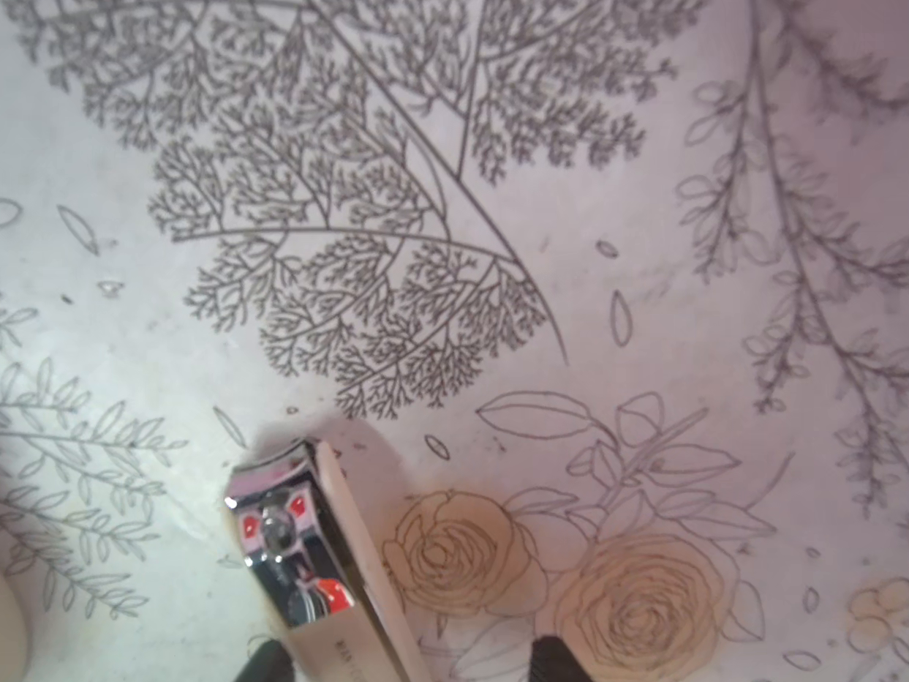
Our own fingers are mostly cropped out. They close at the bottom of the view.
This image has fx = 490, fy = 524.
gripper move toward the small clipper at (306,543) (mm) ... left 18, then up 30, then forward 1
